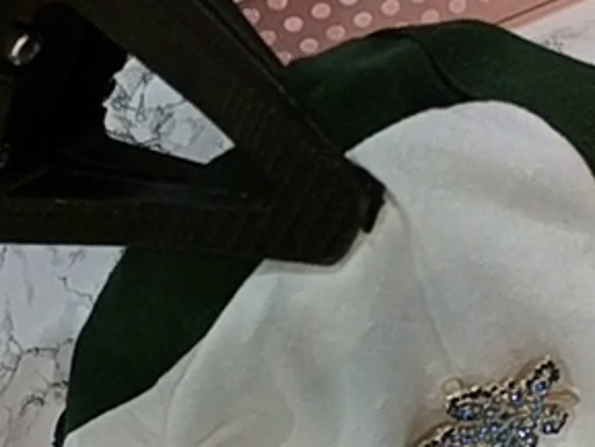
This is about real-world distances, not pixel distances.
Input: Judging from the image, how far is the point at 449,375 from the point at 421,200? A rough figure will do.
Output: ~2 inches
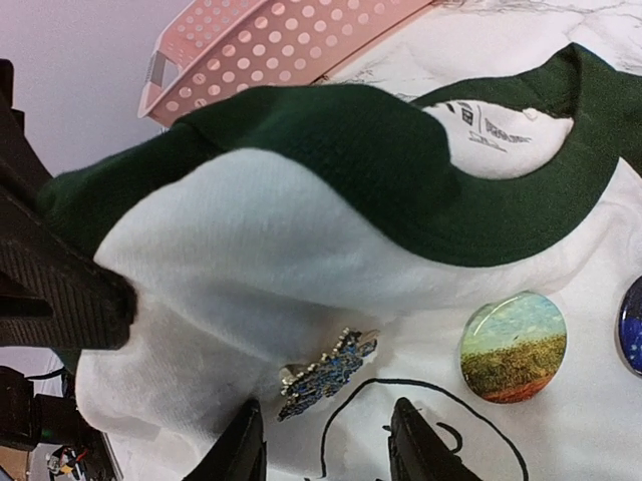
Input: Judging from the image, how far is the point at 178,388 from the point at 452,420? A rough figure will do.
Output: ~4 inches
